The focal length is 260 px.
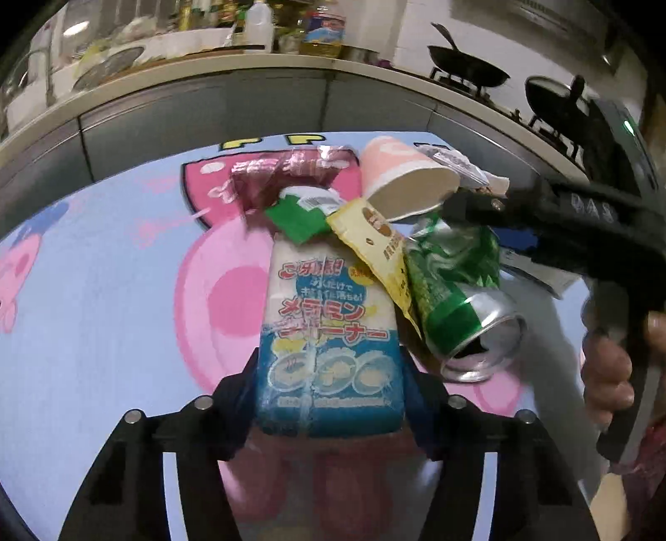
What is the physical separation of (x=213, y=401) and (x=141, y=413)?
27 millimetres

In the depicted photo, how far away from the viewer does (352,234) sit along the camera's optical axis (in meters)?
0.13

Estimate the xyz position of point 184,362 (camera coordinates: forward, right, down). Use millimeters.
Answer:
(114, -80, 48)

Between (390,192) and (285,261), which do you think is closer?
(285,261)

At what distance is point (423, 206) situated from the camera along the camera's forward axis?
0.21 meters

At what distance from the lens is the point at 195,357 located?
0.385 ft

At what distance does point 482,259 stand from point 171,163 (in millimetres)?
323

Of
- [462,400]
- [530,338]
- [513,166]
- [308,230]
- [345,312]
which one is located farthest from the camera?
[513,166]

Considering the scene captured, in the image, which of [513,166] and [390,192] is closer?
[390,192]

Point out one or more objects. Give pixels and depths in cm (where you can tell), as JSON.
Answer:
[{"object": "yellow wrapper", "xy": [375, 246], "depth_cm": 13.4}, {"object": "light blue cartoon mat", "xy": [103, 292]}, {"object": "blue-and-white sponge packet", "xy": [329, 333], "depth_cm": 10.4}]

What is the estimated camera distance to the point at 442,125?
59.1 centimetres

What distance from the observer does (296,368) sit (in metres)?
0.09

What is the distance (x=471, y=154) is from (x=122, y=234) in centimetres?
75.3

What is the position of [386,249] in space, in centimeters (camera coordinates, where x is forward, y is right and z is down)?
(13.8, 2.9, -1.2)

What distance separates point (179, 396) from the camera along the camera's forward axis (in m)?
0.10

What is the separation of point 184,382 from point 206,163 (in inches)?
9.15

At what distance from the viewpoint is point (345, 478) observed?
93 millimetres

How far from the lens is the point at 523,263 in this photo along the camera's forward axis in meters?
0.20
